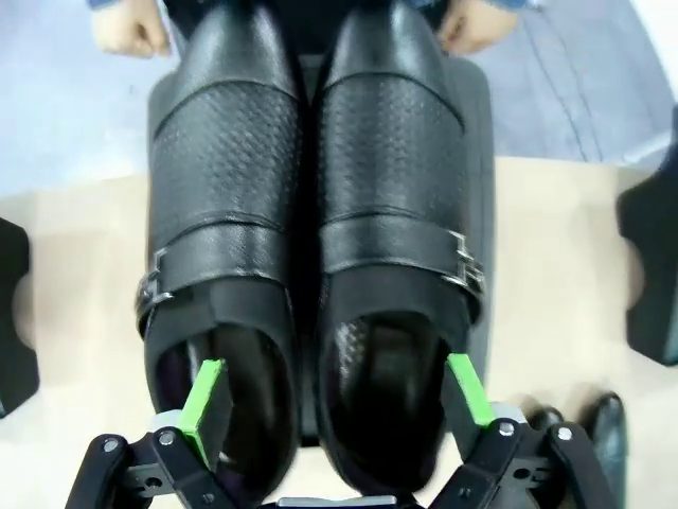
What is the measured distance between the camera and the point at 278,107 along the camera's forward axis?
0.536 feet

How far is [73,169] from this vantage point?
3.804ft

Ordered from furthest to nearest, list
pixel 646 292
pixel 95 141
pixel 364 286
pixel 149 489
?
pixel 95 141 → pixel 646 292 → pixel 364 286 → pixel 149 489

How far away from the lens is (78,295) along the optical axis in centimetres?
30.2

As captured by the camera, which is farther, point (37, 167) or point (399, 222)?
point (37, 167)

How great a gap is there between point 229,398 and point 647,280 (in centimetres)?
38.5

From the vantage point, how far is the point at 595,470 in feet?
0.245

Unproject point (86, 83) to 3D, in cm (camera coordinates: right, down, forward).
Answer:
(-101.5, -71.3, 119.4)

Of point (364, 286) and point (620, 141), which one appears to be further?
point (620, 141)

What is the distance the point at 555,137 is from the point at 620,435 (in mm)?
1218

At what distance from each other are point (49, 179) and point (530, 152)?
1780 mm

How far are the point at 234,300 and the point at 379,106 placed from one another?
102 millimetres

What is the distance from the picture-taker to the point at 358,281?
0.139m

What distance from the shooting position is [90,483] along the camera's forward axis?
0.074m

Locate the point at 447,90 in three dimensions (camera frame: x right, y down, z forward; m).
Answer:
(0.054, -0.084, 0.173)

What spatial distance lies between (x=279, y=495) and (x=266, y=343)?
0.777ft

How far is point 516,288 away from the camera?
322 millimetres

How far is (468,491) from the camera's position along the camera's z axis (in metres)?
0.077

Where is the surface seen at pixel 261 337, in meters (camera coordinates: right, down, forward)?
(-0.029, 0.029, 0.139)

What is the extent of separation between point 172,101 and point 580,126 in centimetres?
149.8

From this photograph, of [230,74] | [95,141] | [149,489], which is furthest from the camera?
[95,141]

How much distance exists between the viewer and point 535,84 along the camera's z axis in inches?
47.42

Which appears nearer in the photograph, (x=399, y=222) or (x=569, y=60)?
(x=399, y=222)
